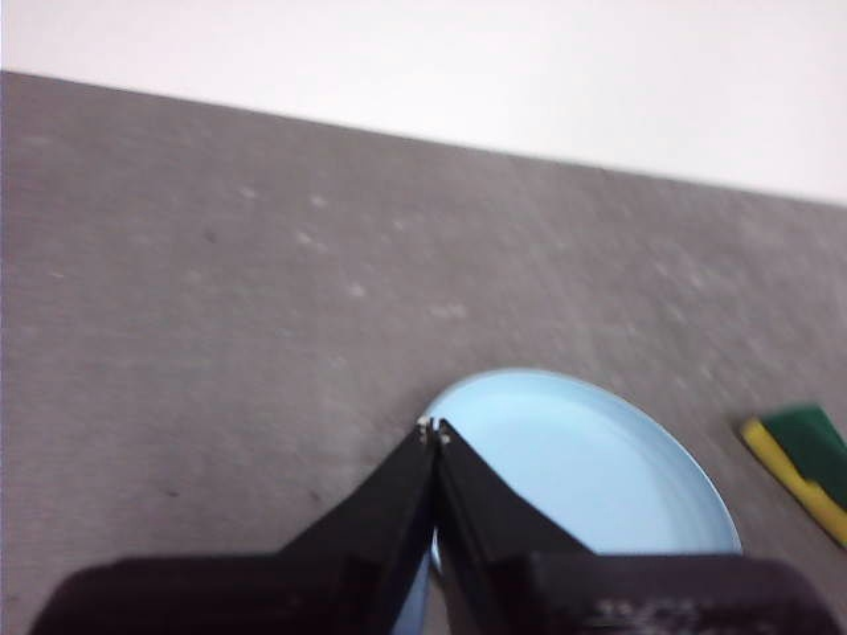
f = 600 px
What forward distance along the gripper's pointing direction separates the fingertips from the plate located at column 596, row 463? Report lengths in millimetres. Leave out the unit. 227
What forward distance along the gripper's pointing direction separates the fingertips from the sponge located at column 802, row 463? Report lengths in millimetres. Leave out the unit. 253
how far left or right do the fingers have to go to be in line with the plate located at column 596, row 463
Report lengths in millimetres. right: 108
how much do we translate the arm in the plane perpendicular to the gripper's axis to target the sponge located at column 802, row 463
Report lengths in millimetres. right: 264 / down: 177
